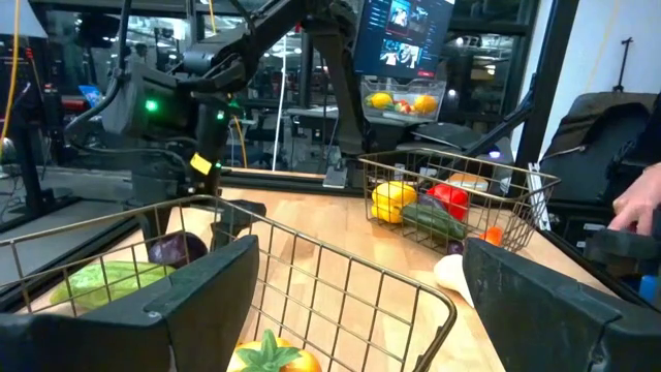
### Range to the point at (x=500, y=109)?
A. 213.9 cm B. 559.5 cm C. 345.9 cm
C

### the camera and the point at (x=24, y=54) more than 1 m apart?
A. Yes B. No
A

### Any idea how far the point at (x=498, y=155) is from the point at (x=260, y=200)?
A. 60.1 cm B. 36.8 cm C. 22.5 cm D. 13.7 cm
A

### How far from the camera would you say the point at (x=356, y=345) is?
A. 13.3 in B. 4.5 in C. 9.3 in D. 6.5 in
A

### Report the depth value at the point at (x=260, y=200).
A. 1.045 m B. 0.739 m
B

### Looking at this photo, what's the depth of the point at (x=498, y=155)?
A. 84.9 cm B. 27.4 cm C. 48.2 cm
A

